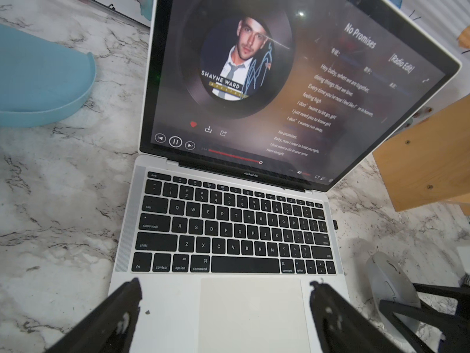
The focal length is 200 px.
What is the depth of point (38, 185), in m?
0.190
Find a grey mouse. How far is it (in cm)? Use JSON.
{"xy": [391, 284], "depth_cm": 26.1}
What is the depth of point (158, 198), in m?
0.224
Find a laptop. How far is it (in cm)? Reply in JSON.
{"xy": [282, 86], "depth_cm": 19.8}
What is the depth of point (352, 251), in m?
0.332
